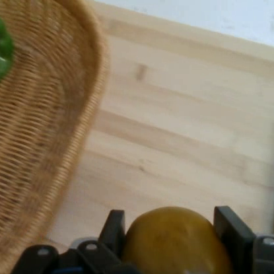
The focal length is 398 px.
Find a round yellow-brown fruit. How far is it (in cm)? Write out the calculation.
Location: (178, 248)
Opposite edges: (123, 247), (224, 247)
Span in the image = 224 − 123 = 101 px
Real span ≈ 4.0 cm
Depth = focal length × real span ÷ span in the image = 398 × 4.0 ÷ 101 = 15.8 cm
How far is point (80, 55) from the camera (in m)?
0.390
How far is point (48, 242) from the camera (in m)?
0.350
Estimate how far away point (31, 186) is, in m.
0.366
